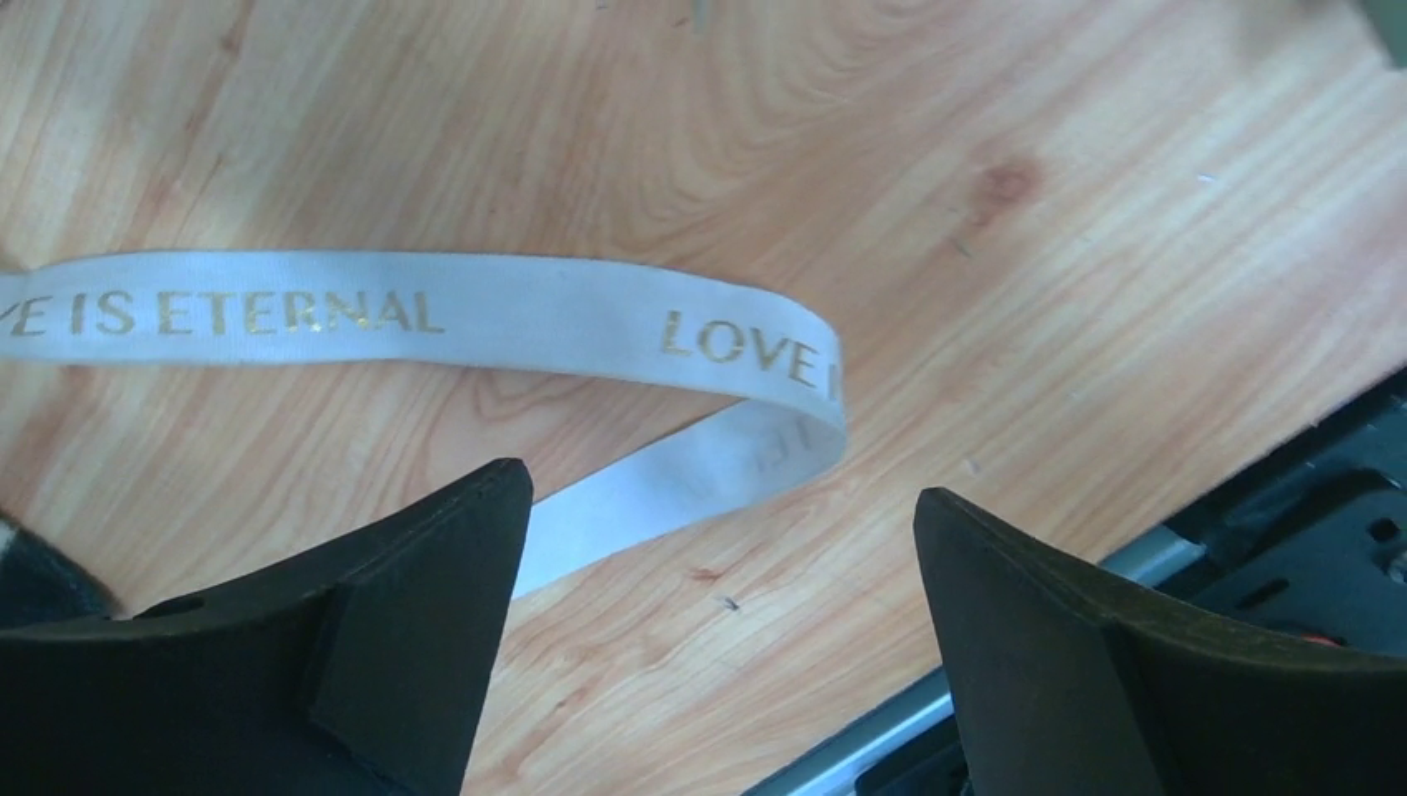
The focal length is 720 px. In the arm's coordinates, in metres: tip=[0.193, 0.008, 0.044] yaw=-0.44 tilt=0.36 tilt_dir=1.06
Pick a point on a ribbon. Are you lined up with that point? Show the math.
Ribbon: at (603, 319)
Where the gripper would land: (711, 406)
Error right in the image ≈ -0.025 m
Error up in the image ≈ 0.026 m
Image right, in the arm's axes = (cos(yaw), sin(yaw)) = (cos(-0.44), sin(-0.44)) = (0.905, -0.426)
Image up, in the arm's axes = (-sin(yaw), cos(yaw)) = (0.426, 0.905)
Move = error right × image right + error up × image up = -0.025 × (0.905, -0.426) + 0.026 × (0.426, 0.905) = (-0.012, 0.034) m
Goal = tip + move = (0.193, 0.008) + (-0.012, 0.034) = (0.181, 0.042) m
Length of the move = √((-0.012)² + 0.034²) = 0.036 m
Lined up (within 0.02 m)? 0.036 ≥ 0.02, so no
